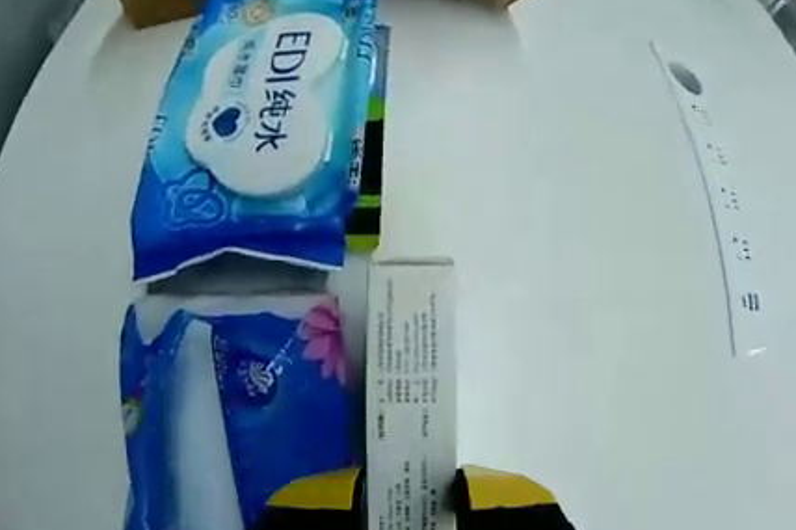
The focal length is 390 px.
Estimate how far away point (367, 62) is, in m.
0.164
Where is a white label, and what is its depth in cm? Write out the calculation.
Position in the image: (411, 294)
Endpoints: (367, 435), (454, 435)
Size in pixels = 454 - 367 = 87 px
Physical size ≈ 2.6 cm
Distance from the camera = focal length * physical size / size in pixels = 390 * 2.6 / 87 = 11.7 cm
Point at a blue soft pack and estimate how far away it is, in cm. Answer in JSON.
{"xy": [253, 155], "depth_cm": 15.4}
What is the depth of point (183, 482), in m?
0.101
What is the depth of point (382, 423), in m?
0.112
